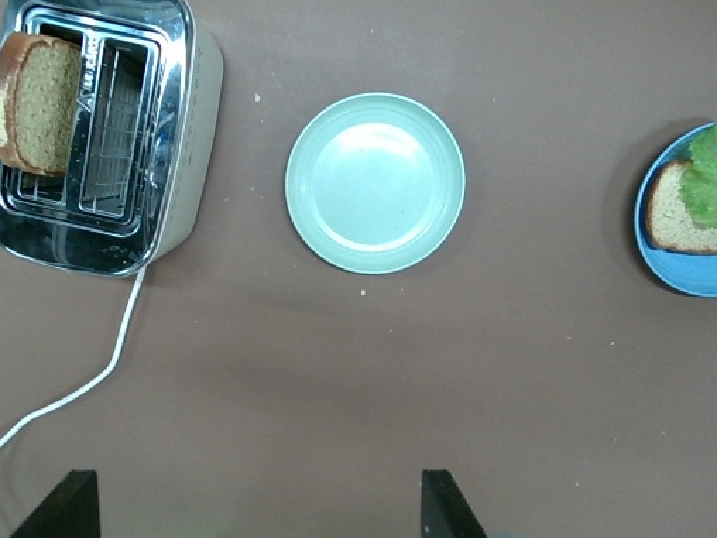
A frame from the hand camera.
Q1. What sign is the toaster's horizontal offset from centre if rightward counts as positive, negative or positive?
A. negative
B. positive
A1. A.

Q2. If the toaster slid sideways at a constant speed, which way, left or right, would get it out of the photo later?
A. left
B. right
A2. B.

